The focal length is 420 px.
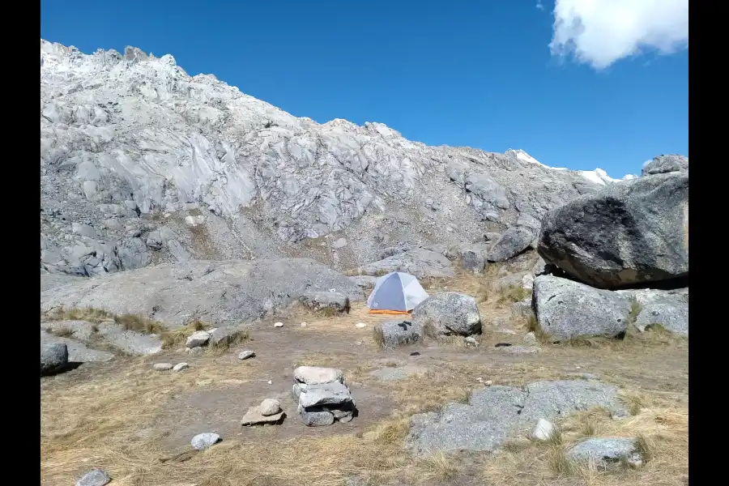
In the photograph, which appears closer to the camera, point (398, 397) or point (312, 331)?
point (398, 397)

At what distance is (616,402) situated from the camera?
6184 millimetres

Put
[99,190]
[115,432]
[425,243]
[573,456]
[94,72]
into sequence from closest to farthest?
[573,456]
[115,432]
[99,190]
[425,243]
[94,72]

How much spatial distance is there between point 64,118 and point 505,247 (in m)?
42.3

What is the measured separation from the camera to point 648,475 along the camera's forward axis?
13.7 ft

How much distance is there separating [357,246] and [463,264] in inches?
655

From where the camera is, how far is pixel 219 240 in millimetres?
35812

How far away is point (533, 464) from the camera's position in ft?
15.4

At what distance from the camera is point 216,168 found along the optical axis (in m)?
42.5

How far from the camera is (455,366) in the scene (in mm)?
9086

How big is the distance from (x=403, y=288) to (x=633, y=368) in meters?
8.41

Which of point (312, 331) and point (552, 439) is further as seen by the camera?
point (312, 331)

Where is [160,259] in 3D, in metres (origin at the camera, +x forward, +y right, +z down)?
(31.84, -15.32, 1.25)

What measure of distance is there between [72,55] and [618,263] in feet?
234

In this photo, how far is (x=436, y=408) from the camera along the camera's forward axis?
22.0 feet

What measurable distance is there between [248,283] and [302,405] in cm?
983

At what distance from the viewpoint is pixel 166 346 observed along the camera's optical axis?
11.1 meters

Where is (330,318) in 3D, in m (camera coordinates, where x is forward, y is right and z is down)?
(14.60, -1.19, 2.61)

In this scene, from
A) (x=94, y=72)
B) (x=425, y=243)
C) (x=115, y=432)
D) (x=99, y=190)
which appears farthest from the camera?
(x=94, y=72)

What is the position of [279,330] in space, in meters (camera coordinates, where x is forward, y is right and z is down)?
(13.38, -2.67, 2.75)

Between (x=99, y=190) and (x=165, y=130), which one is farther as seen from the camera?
(x=165, y=130)

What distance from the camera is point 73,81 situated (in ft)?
164

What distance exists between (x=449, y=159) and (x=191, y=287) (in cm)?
4378
